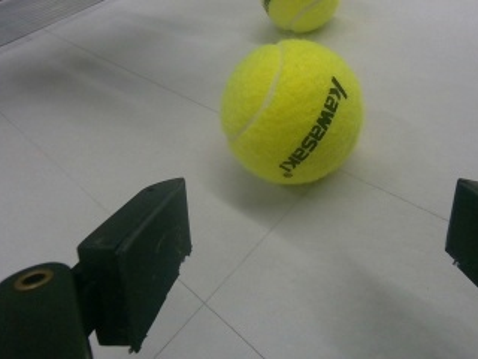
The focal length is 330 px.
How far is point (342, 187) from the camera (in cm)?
16.6
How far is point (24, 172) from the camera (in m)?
0.21
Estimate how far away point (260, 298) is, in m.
0.13
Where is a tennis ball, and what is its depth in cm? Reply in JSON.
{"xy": [292, 111], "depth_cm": 12.6}
